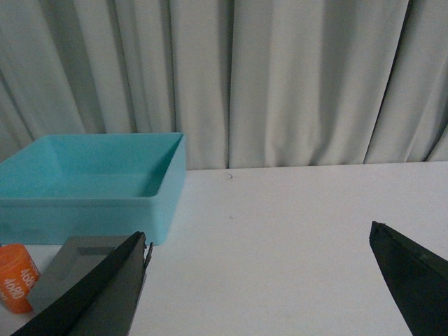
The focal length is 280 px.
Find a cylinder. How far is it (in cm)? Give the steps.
Location: (15, 277)
Endpoints: (19, 243), (19, 314)
Span in pixels = 314 − 243 = 71 px
Real span ≈ 9.1 cm
Distance from the camera = focal length × real span ÷ span in pixels = 280 × 9.1 ÷ 71 = 35.9 cm
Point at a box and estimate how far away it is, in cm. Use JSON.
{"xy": [92, 190], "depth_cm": 59.4}
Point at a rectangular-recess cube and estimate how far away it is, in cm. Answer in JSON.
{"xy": [73, 262], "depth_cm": 33.8}
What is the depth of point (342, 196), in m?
0.554
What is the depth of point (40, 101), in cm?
56.4
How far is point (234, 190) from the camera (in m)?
0.580
